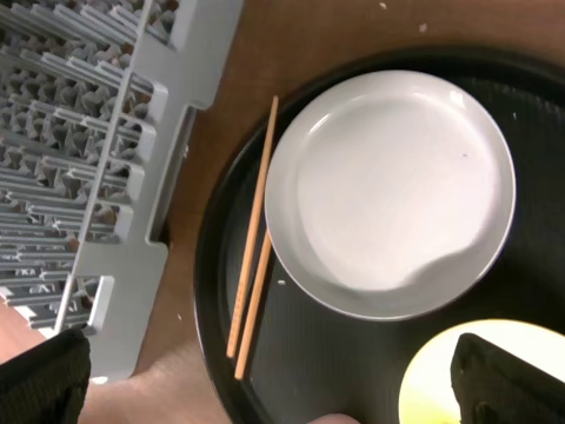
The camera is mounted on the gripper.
**Question:** Would the round tray located at <563, 283> appear on the left or right if this photo were shown unmirrored?
**Answer:** Right

**Question:** Which way should the round tray located at <563, 283> be pushed to move it toward the middle of the photo, left or right?
**Answer:** Left

**Question:** Of the two upright gridlines in a rule-of-thirds overlay, which one, left or right, is closer to the plate located at <391, 204>?
**Answer:** Right

